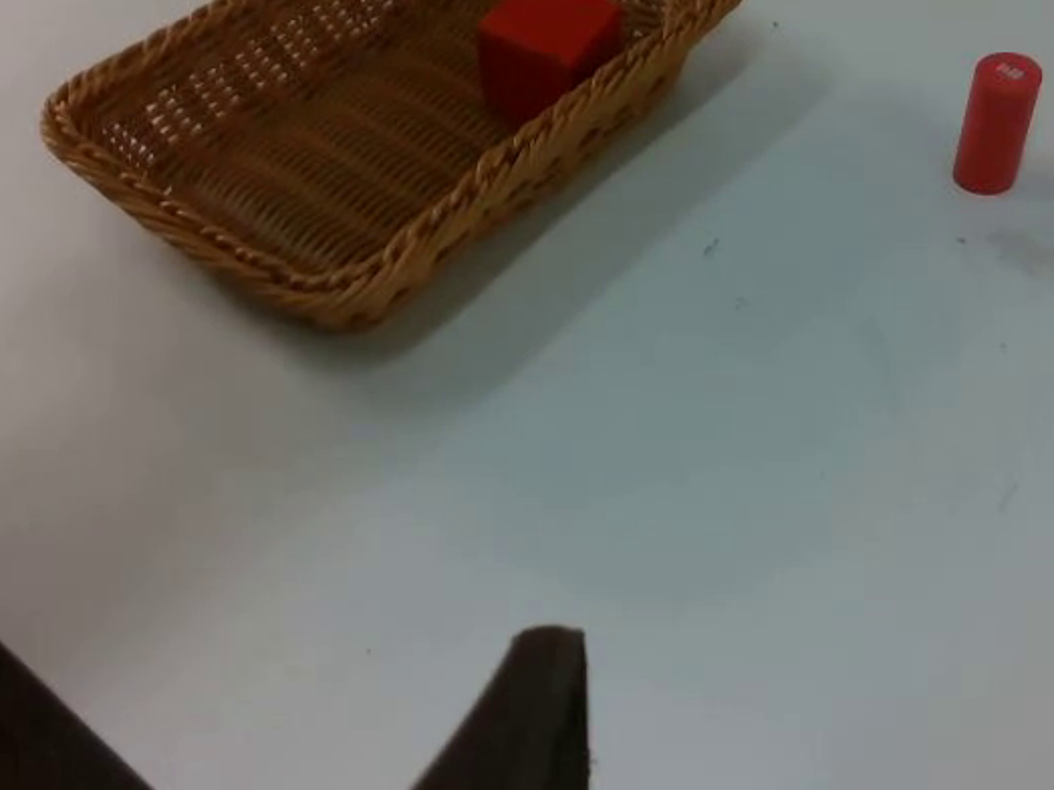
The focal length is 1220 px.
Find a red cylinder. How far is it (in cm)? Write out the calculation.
Pixel: (1008, 79)
Edges: (981, 192), (1013, 55)
Size in the image = √((1013 − 981)² + (192 − 55)²) = 141 px
Actual size ≈ 6.4 cm
Depth = focal length × actual size / size in the image = 1220 × 6.4 / 141 = 55.4 cm
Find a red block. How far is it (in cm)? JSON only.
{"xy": [551, 31], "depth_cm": 56.1}
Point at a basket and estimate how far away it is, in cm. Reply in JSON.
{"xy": [301, 132], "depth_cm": 60.0}
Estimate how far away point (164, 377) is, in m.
0.518
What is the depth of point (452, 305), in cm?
54.1
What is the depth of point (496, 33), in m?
0.561
